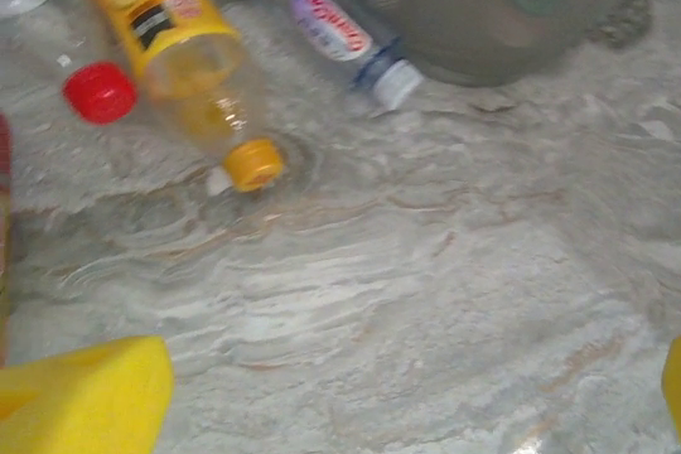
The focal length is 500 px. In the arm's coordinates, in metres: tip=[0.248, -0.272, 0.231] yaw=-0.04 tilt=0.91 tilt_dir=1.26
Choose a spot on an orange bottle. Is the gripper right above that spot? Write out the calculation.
Orange bottle: pixel (159, 15)
Going straight down, the gripper lands at: (297, 385)
Gap right in the image ≈ -0.097 m
Gap up in the image ≈ 0.182 m
Image right, in the arm's axes = (cos(yaw), sin(yaw)) = (cos(-0.04), sin(-0.04)) = (0.999, -0.040)
Image up, in the arm's axes = (-sin(yaw), cos(yaw)) = (0.040, 0.999)
Move = gap right * image right + gap up * image up = -0.097 * (0.999, -0.040) + 0.182 * (0.040, 0.999) = (-0.090, 0.186) m
Target = tip + move = (0.248, -0.272) + (-0.090, 0.186) = (0.158, -0.086) m
Length of the move = sqrt((-0.090)^2 + 0.186^2) = 0.207 m
Lined up (within 0.02 m)? 0.207 >= 0.02, so no
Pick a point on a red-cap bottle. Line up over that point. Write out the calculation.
Red-cap bottle: pixel (98, 92)
Going straight down, the gripper lands at: (297, 385)
Gap right in the image ≈ -0.121 m
Gap up in the image ≈ 0.138 m
Image right, in the arm's axes = (cos(yaw), sin(yaw)) = (cos(-0.04), sin(-0.04)) = (0.999, -0.040)
Image up, in the arm's axes = (-sin(yaw), cos(yaw)) = (0.040, 0.999)
Move = gap right * image right + gap up * image up = -0.121 * (0.999, -0.040) + 0.138 * (0.040, 0.999) = (-0.115, 0.143) m
Target = tip + move = (0.248, -0.272) + (-0.115, 0.143) = (0.133, -0.129) m
Length of the move = sqrt((-0.115)^2 + 0.143^2) = 0.184 m
Lined up before the move (within 0.02 m)? 0.184 >= 0.02, so no
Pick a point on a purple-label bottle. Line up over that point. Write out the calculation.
Purple-label bottle: pixel (337, 28)
Going straight down, the gripper lands at: (297, 385)
Gap right in the image ≈ 0.000 m
Gap up in the image ≈ 0.205 m
Image right, in the arm's axes = (cos(yaw), sin(yaw)) = (cos(-0.04), sin(-0.04)) = (0.999, -0.040)
Image up, in the arm's axes = (-sin(yaw), cos(yaw)) = (0.040, 0.999)
Move = gap right * image right + gap up * image up = 0.000 * (0.999, -0.040) + 0.205 * (0.040, 0.999) = (0.008, 0.205) m
Target = tip + move = (0.248, -0.272) + (0.008, 0.205) = (0.256, -0.067) m
Length of the move = sqrt(0.008^2 + 0.205^2) = 0.205 m
Lined up before the move (within 0.02 m)? 0.205 >= 0.02, so no
